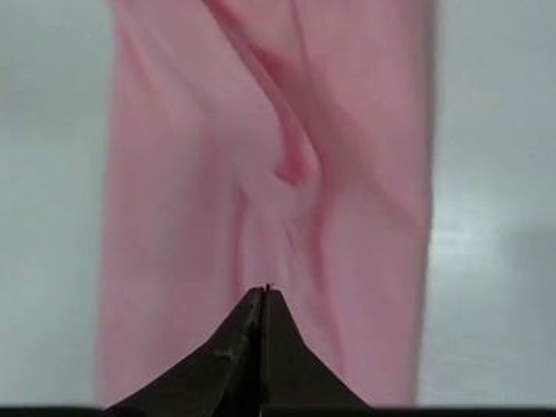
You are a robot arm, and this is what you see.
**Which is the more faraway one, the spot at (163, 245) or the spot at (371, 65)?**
spot at (163, 245)

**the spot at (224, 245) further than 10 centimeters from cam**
Yep.

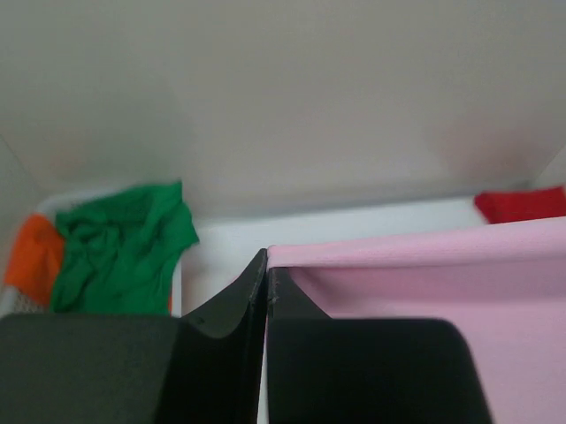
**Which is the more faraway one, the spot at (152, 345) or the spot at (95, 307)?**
spot at (95, 307)

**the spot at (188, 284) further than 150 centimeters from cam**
Nope.

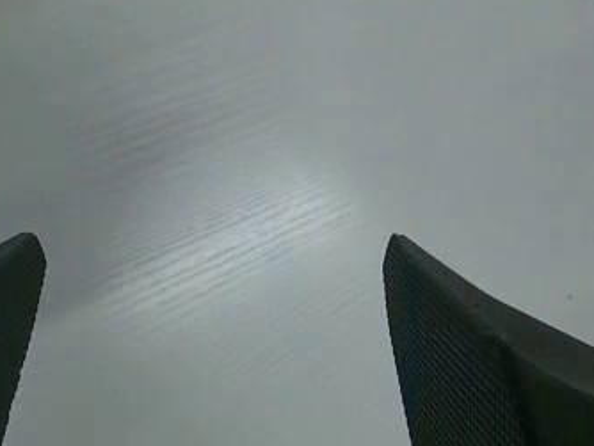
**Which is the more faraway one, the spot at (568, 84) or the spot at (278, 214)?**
spot at (568, 84)

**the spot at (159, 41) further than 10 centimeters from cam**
Yep.

